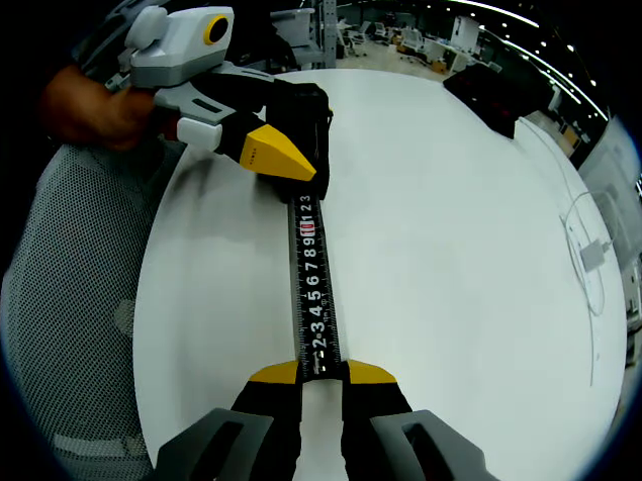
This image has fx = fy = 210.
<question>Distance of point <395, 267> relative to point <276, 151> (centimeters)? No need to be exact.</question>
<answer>12 cm</answer>
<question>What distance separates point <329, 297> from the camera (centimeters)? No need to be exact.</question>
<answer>12 cm</answer>
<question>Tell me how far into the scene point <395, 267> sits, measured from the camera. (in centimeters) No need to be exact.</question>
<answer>15 cm</answer>
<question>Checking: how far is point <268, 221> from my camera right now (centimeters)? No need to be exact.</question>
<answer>17 cm</answer>
